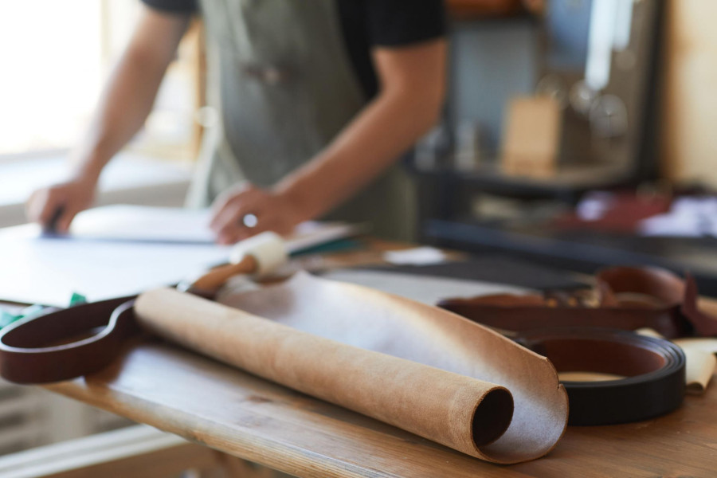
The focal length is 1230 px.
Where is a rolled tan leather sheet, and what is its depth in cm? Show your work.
Location: (378, 359)
Opposite edges: (142, 295), (566, 413)
Size in pixels = sqrt((566 - 142)^2 + (413 - 295)^2) = 440 px
Real size: about 34.0 cm
Depth = focal length * real size / size in pixels = 1230 * 34.0 / 440 = 95.0 cm
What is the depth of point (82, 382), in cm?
100.5
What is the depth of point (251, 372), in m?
1.002
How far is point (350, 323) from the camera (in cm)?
104.5
